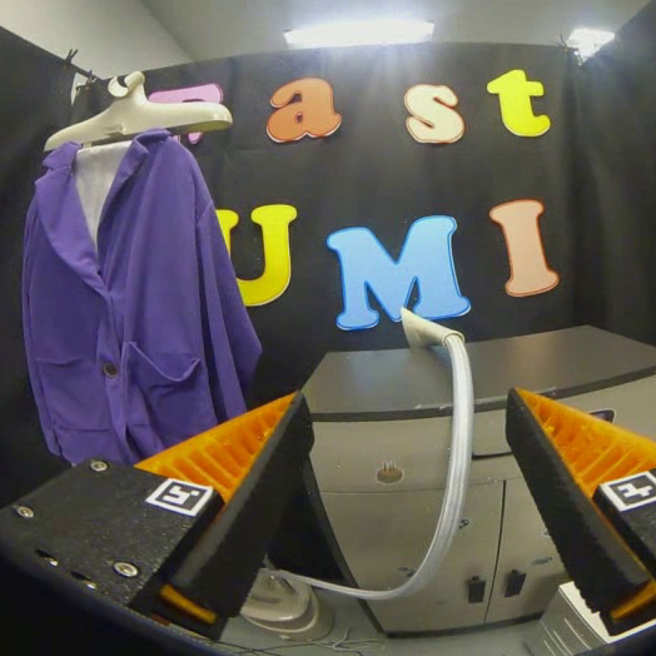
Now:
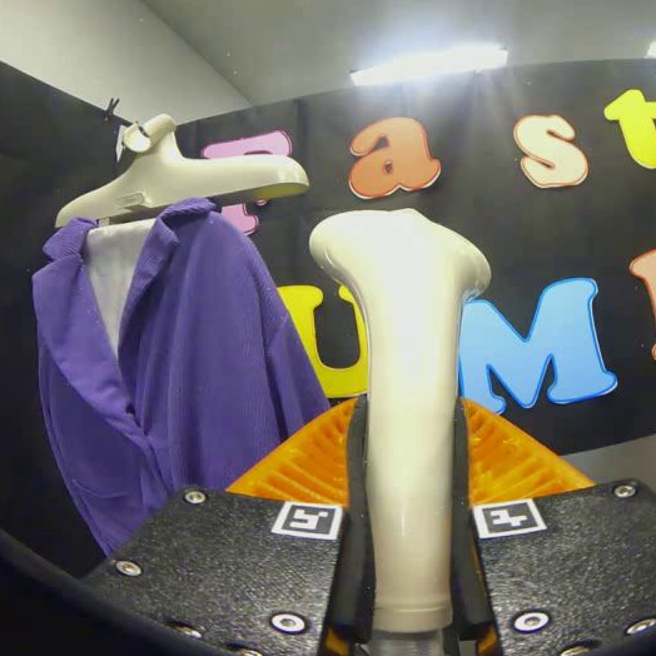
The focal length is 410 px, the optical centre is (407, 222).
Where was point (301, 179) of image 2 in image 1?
[229, 120]
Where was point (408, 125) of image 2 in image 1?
[320, 85]
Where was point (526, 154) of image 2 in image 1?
[412, 115]
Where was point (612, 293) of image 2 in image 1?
[469, 231]
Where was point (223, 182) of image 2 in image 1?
[175, 118]
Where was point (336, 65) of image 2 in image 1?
[269, 31]
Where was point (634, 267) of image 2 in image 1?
[493, 213]
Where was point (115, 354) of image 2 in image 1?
[93, 236]
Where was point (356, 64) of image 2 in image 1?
[286, 31]
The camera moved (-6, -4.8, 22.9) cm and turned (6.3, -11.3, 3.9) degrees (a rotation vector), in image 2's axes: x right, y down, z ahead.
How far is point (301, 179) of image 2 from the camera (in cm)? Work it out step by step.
Match in image 1: (229, 120)
Lens distortion: too large to triangulate
Estimated depth: about 41.0 cm
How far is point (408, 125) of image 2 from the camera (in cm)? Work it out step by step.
Match in image 1: (320, 85)
Lens distortion: too large to triangulate
Estimated depth: about 106.0 cm
